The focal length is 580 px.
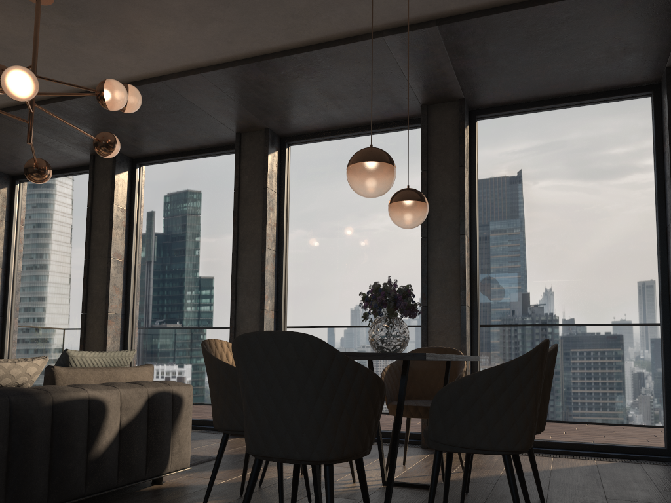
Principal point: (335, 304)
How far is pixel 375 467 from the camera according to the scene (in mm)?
3965

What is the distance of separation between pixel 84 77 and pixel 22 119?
1481 millimetres

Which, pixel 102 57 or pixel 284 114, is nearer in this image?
pixel 102 57

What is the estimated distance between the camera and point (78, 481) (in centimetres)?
267

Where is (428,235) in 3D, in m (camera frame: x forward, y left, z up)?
(5.05, -0.81, 0.60)

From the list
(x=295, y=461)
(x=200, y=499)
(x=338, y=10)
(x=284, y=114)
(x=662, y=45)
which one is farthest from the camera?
(x=284, y=114)

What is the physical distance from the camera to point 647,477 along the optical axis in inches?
148

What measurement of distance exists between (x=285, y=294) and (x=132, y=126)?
2250 mm

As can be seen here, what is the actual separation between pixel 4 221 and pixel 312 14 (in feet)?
17.4

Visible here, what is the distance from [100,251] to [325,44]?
3.58m

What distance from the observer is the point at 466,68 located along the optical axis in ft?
14.8

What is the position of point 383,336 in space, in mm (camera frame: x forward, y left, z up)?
(2923, -243, -161)

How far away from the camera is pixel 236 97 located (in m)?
5.07

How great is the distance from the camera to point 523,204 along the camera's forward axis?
5.04 metres

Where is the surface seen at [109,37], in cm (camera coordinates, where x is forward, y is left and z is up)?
(422, 165, 195)

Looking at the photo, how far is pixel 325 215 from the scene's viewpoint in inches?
226

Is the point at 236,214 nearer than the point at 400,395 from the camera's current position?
No

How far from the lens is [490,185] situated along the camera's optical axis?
16.9ft

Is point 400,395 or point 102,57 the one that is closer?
point 400,395

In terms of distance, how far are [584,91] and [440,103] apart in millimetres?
1193

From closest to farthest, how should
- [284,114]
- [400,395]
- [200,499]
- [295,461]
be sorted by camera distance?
1. [295,461]
2. [400,395]
3. [200,499]
4. [284,114]

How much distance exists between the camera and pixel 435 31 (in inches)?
158

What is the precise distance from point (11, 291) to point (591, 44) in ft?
22.5
